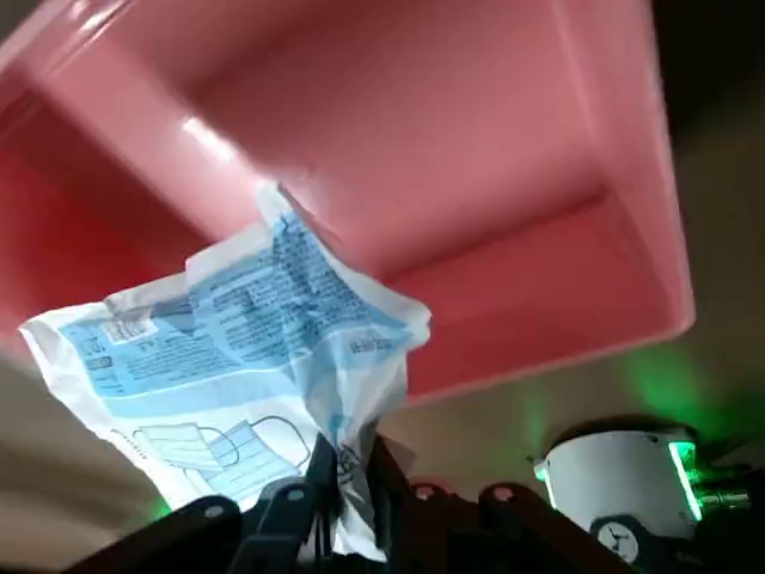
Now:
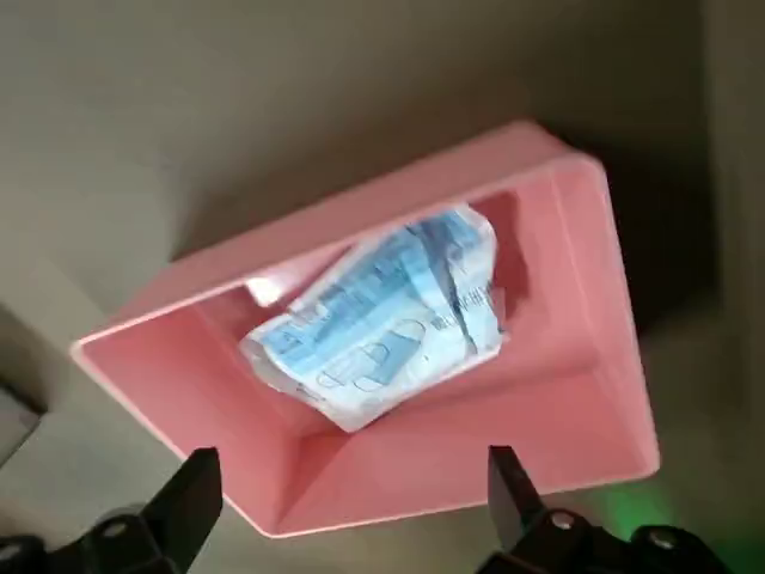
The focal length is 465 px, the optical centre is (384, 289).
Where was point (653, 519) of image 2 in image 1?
[681, 378]
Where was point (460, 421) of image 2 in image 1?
[435, 290]
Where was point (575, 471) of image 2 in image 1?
[580, 339]
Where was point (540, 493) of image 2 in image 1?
[534, 370]
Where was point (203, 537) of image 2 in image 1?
on the gripper
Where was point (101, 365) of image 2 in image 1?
out of view
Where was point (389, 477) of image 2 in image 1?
hidden
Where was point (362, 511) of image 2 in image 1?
hidden
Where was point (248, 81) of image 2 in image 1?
out of view
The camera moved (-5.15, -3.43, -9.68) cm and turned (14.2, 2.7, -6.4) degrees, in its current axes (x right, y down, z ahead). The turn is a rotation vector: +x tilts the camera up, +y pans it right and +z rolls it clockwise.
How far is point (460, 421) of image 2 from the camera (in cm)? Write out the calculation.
Same point in image 1: (435, 290)
Lens distortion: small
Without the rotation = (435, 290) rotated by (-14.2, -2.7, 6.4) degrees = (407, 412)
Shift in x = 407 - 460 = -53 px
Pixels from centre = 407 - 384 = 23 px
Depth = (focal length * move right - pixels from centre * move ahead) / shift = (465 * (-5.15) - 23 * (-9.68)) / (-53) = (-2394.75 - (-222.64)) / (-53) = -2172.11 / (-53) = 41.0 cm
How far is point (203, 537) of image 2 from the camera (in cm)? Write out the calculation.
Same point in image 1: it moves with the camera, so can't triangulate
Depth by eye ~ 12.4 cm
